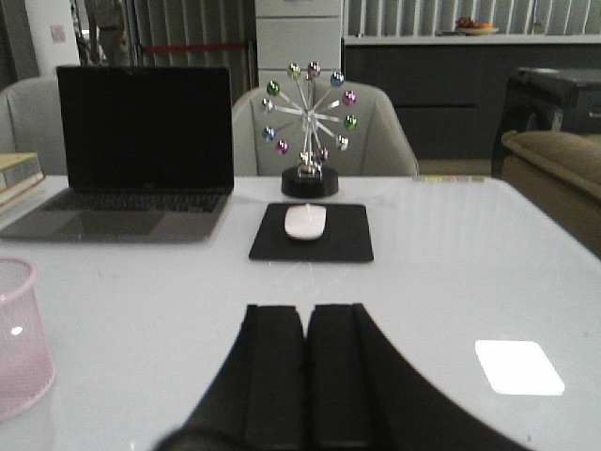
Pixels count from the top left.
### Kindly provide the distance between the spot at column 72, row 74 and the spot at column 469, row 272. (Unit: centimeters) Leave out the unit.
69.6

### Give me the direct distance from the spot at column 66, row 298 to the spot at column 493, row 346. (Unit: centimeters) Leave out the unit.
47.5

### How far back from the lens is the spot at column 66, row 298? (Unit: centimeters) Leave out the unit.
55.3

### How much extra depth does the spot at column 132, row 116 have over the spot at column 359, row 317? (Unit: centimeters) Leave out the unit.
70.4

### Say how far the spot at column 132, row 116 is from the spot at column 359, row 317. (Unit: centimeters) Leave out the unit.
79.5

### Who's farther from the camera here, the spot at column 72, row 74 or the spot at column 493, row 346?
spot at column 72, row 74

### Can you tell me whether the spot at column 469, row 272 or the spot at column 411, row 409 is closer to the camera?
spot at column 411, row 409

